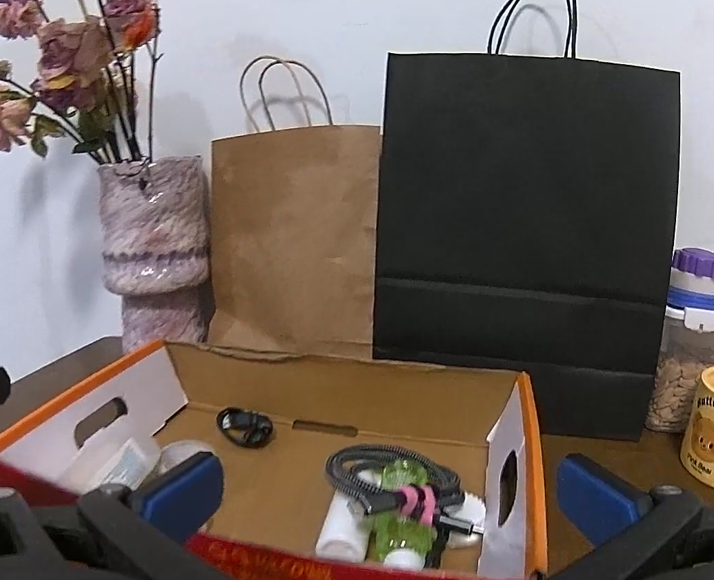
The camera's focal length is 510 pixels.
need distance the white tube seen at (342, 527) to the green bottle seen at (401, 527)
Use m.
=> ~0.034 meters
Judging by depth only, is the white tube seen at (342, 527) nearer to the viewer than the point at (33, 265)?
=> yes
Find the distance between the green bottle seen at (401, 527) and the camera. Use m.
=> ~0.269 meters
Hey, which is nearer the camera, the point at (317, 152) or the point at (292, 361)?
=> the point at (292, 361)
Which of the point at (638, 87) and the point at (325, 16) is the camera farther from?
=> the point at (325, 16)
